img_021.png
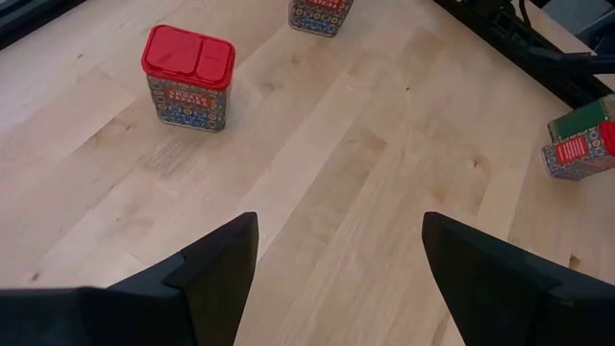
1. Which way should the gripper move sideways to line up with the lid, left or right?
Left.
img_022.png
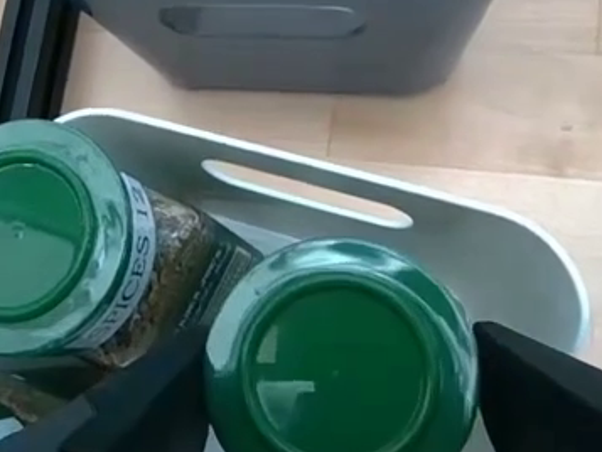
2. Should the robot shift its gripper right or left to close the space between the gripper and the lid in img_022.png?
Left.
